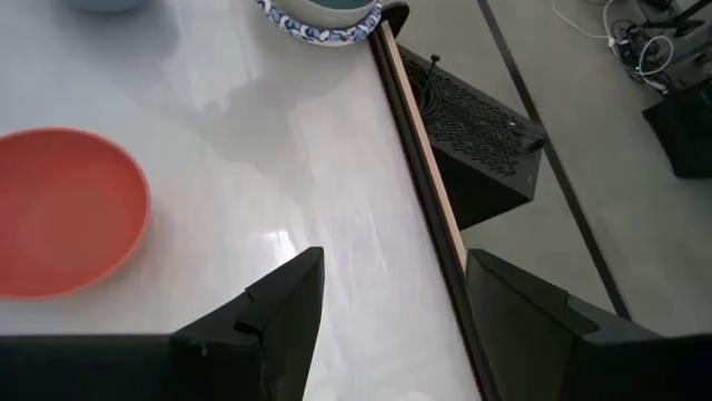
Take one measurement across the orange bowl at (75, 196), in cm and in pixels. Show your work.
True span ≈ 14.4 cm
Opposite edges: (75, 129), (75, 291)
Apparent span = 291 - 129 = 162 px
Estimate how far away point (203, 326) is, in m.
0.060
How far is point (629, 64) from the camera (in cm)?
223.5
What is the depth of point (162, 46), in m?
0.447
